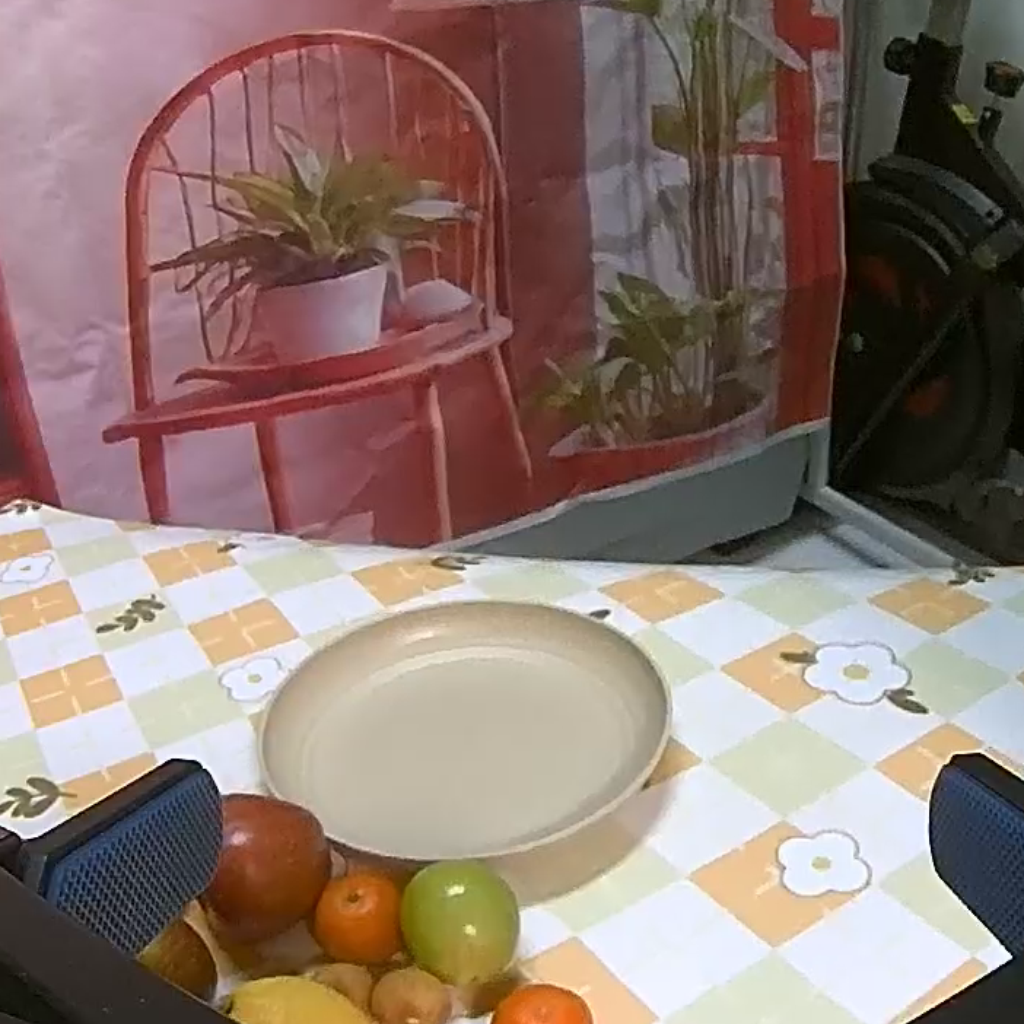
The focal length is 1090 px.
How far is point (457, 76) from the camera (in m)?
1.068
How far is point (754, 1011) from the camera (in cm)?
37.7
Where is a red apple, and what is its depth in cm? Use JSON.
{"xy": [273, 870], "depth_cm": 39.8}
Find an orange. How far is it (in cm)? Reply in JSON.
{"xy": [540, 1021], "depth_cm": 35.1}
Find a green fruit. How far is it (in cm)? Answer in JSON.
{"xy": [460, 916], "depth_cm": 38.3}
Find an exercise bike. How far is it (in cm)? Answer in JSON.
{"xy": [978, 343], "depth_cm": 138.3}
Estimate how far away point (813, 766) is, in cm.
50.2
